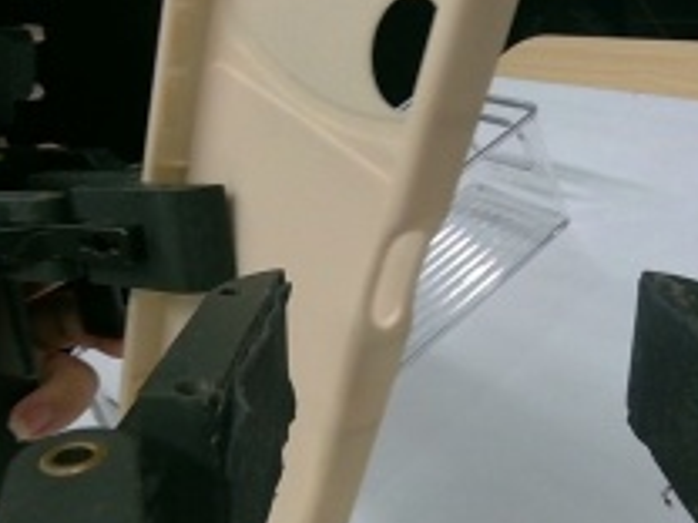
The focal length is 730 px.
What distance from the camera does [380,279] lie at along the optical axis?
0.379 ft

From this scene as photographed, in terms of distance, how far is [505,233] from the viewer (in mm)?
415

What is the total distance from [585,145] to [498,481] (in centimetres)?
24.1

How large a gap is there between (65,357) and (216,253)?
0.371 ft

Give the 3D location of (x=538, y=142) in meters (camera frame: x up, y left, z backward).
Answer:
(0.063, -0.101, -0.382)

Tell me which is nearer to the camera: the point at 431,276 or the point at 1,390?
the point at 1,390

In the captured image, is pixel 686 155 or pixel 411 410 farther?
pixel 686 155

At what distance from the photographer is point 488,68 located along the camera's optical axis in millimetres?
101

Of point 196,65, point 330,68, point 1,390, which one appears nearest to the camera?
point 330,68

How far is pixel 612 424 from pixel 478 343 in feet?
0.285

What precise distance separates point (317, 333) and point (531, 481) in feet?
0.587

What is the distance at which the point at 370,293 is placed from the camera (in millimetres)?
117

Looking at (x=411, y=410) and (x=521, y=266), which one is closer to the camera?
(x=411, y=410)

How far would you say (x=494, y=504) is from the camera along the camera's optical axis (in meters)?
0.283

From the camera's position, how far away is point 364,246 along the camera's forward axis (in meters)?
0.128

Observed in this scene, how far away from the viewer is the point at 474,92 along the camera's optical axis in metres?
0.102

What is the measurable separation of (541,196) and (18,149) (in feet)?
0.953

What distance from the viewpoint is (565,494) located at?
27.1 cm

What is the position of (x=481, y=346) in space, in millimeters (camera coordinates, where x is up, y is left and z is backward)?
(-42, -66, -354)

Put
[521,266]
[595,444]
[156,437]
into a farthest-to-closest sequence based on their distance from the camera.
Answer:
[521,266] → [595,444] → [156,437]

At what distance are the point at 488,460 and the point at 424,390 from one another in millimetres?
57

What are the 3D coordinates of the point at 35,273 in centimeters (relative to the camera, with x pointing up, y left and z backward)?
(-0.3, 7.5, -18.0)

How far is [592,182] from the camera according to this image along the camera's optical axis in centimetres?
41.6
